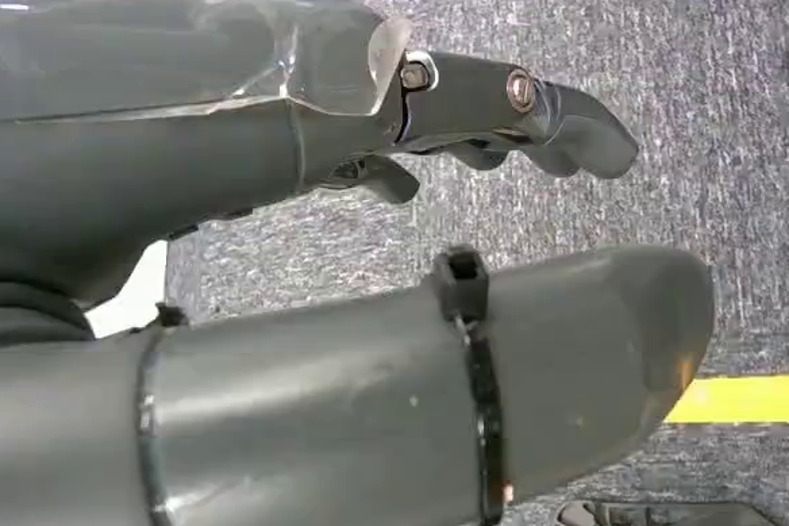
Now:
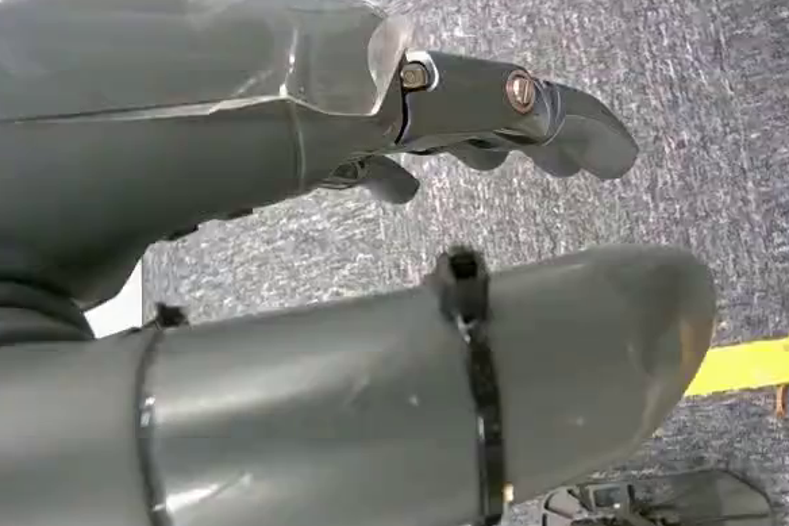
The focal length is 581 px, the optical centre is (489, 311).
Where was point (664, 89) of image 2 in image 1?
[723, 100]
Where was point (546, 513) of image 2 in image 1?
[559, 525]
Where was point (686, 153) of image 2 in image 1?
[741, 170]
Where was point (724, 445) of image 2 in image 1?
[750, 478]
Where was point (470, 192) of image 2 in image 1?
[509, 188]
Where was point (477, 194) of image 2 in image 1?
[516, 190]
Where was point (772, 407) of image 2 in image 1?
out of view
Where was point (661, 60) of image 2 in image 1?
[724, 69]
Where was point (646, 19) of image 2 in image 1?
[712, 24]
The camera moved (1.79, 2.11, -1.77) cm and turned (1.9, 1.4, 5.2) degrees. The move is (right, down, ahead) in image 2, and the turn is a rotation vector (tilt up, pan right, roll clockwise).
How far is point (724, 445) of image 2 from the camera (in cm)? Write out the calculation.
Same point in image 1: (750, 478)
Lens distortion: small
Corrected for the turn = (750, 478) rotated by (-1.9, -1.4, -5.2) degrees = (750, 473)
Shift in y = 473 − 445 = 28 px
Pixels from centre = 473 − 311 = 162 px
Depth = (focal length × move down − pixels from centre × move ahead) / shift = (581 × 2.11 − 162 × (-1.77)) / 28 = (1225.91 − (-286.74)) / 28 = 1512.65 / 28 = 54.0 cm
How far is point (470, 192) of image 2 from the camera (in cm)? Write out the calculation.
Same point in image 1: (509, 188)
Lens distortion: small
Corrected for the turn = (509, 188) rotated by (-1.9, -1.4, -5.2) degrees = (484, 207)
Shift in y = 207 − 192 = 15 px
Pixels from centre = 207 − 311 = -104 px
Depth = (focal length × move down − pixels from centre × move ahead) / shift = (581 × 2.11 − (-104) × (-1.77)) / 15 = (1225.91 − 184.08) / 15 = 1041.83 / 15 = 69.5 cm
